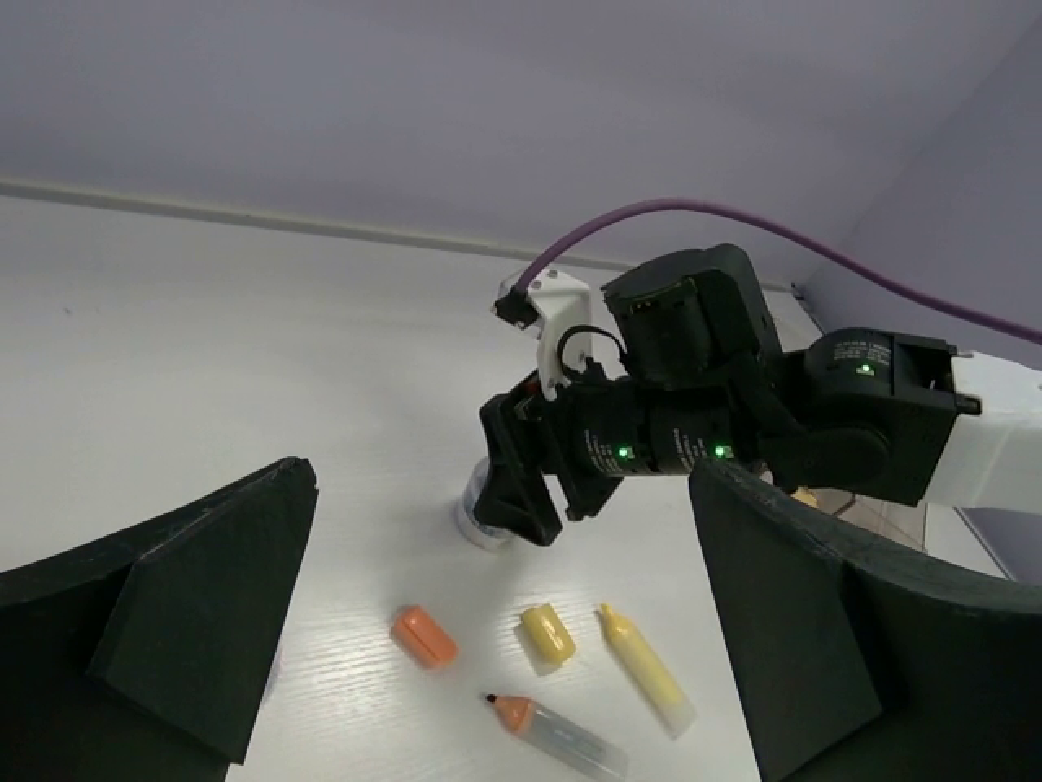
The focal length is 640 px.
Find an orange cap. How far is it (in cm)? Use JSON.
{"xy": [414, 628], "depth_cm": 41.4}
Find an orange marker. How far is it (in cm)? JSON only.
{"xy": [529, 720], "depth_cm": 40.7}
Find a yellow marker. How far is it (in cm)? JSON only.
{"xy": [624, 636], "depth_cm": 47.4}
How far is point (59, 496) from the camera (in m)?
0.398
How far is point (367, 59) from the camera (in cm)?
58.8
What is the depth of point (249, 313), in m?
0.553
